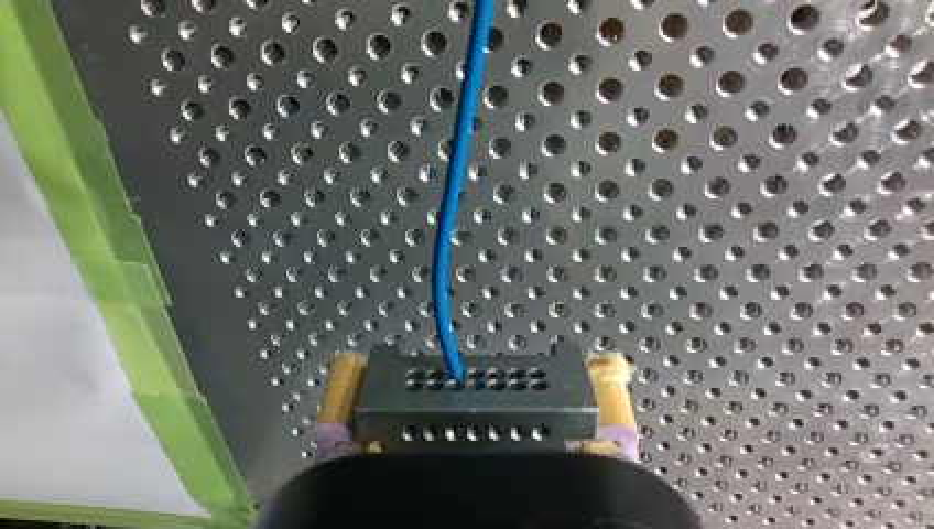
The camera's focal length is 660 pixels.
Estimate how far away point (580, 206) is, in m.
0.263
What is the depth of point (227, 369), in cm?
35.3
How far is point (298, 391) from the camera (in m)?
0.359
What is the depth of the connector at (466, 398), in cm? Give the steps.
Physical size ≈ 4.1 cm
Opposite edges: (355, 399), (593, 397)
Apparent size = √((593 − 355)² + (399 − 397)²) = 238 px
Distance = focal length × physical size / apparent size = 660 × 4.1 / 238 = 11.4 cm
